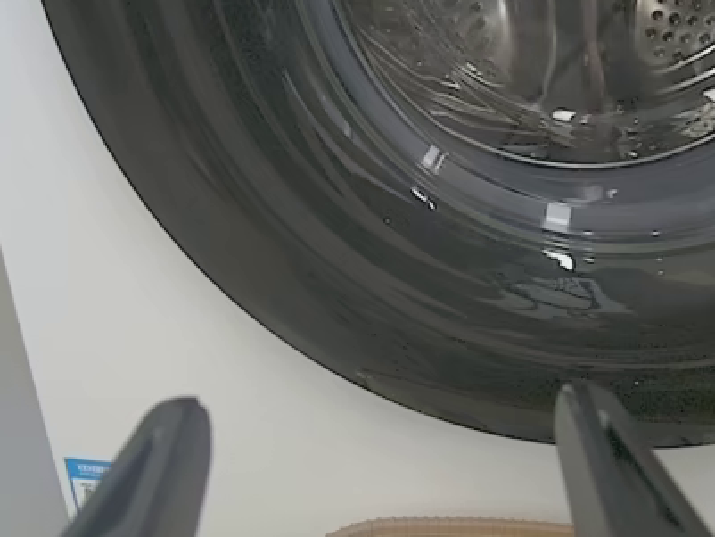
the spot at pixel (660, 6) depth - 40.0 centimeters.
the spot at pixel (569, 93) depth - 42.4 centimeters.
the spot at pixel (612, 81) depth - 41.9 centimeters.
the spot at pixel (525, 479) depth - 50.8 centimeters.
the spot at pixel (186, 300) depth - 45.4 centimeters.
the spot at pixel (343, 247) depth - 40.3 centimeters.
